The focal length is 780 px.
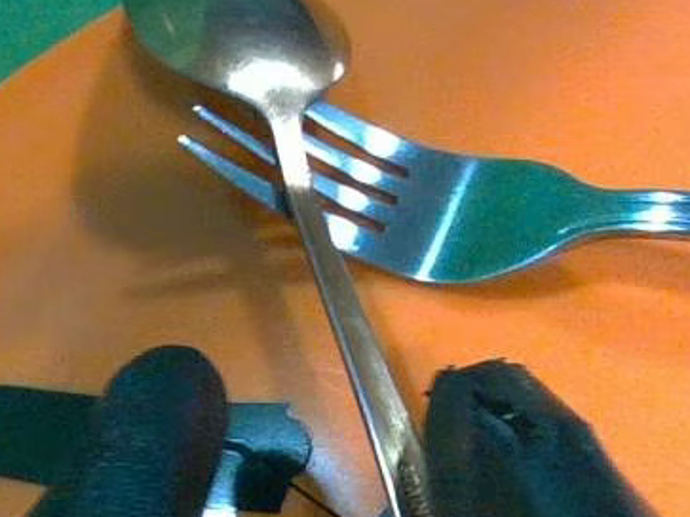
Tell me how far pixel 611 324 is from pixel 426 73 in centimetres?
5.8

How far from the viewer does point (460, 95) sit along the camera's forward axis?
0.144m

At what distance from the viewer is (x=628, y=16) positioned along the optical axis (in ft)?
0.485

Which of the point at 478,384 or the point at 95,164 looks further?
the point at 95,164

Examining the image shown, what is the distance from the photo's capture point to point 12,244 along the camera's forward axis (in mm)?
141

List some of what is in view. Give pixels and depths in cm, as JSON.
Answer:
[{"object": "spoon", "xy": [299, 147], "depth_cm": 13.1}]

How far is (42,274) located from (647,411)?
0.101 meters

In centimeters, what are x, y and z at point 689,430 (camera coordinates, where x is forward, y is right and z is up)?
(11.1, 4.7, -2.4)

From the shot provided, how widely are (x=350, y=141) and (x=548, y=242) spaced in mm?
37

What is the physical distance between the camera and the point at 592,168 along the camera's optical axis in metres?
0.134

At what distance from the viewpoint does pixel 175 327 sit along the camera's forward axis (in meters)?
0.127

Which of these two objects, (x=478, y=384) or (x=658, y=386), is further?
(x=658, y=386)

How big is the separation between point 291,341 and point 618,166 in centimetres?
6.0

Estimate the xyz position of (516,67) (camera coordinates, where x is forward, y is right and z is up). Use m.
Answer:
(0.146, 0.030, 0.034)

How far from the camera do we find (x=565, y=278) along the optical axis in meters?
0.124

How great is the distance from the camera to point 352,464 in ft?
0.364

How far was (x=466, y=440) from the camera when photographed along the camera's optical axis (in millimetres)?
84

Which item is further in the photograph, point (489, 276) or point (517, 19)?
point (517, 19)
